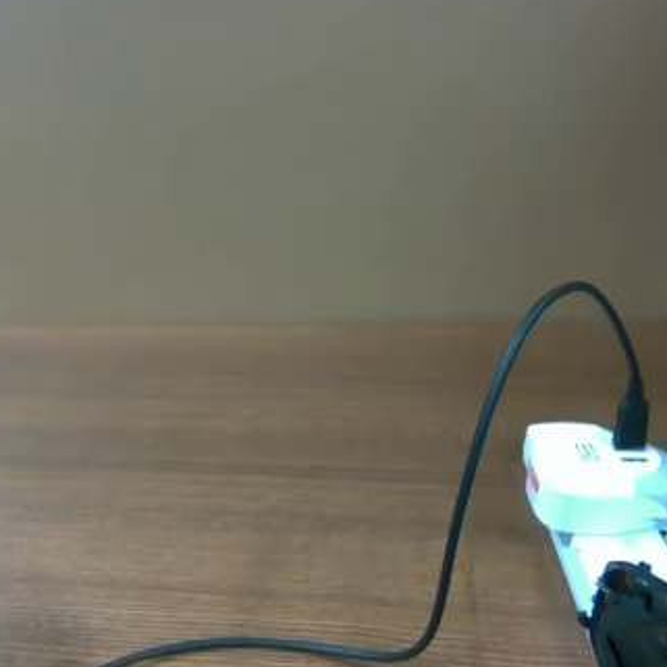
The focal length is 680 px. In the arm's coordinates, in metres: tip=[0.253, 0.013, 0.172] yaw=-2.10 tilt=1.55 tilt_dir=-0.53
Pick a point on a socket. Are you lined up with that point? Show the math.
Socket: pixel (626, 501)
Where the gripper would land if lowered straight down: below the image
Error right in the image ≈ 0.164 m
Error up in the image ≈ 0.189 m
Image right, in the arm's axes = (cos(yaw), sin(yaw)) = (cos(-2.10), sin(-2.10)) = (-0.505, -0.863)
Image up, in the arm's axes = (-sin(yaw), cos(yaw)) = (0.863, -0.505)
Move = error right × image right + error up × image up = 0.164 × (-0.505, -0.863) + 0.189 × (0.863, -0.505) = (0.080, -0.237) m
Goal = tip + move = (0.253, 0.013) + (0.080, -0.237) = (0.333, -0.224) m
Length of the move = √(0.080² + (-0.237)²) = 0.250 m
Lined up (within 0.02 m)? 0.250 ≥ 0.02, so no
